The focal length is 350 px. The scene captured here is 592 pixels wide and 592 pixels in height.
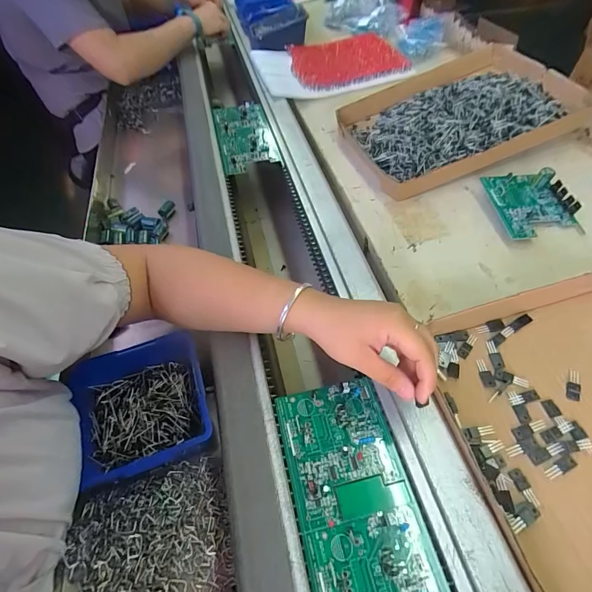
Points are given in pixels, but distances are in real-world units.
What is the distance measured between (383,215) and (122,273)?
1.143 ft

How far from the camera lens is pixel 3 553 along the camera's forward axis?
0.20 m

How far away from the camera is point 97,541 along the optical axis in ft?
1.00

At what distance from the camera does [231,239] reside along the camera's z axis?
46.6cm

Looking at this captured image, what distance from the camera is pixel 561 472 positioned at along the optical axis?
11.38 inches

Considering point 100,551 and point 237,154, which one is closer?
point 100,551

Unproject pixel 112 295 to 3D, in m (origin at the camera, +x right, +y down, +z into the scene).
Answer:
(-0.157, -0.001, 0.299)

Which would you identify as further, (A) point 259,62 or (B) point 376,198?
(A) point 259,62

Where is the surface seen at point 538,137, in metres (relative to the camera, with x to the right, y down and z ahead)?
(0.345, -0.225, 0.496)

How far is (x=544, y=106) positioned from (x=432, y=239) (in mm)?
295

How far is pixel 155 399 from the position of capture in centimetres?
35.8

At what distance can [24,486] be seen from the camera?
0.22 metres

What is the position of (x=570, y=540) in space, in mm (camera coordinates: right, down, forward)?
(209, 185, 265)

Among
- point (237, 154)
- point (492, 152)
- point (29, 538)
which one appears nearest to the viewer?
point (29, 538)

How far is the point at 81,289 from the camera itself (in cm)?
26.8

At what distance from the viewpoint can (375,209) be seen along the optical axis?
1.660 feet

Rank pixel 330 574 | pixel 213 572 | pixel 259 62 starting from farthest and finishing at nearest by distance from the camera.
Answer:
pixel 259 62 > pixel 213 572 > pixel 330 574

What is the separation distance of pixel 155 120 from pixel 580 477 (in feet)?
3.14

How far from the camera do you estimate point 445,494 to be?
10.76 inches

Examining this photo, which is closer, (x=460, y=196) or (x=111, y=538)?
(x=111, y=538)

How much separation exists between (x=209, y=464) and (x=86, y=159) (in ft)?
3.60

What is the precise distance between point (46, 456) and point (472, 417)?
0.34 meters

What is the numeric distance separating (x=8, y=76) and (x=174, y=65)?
40.4 cm
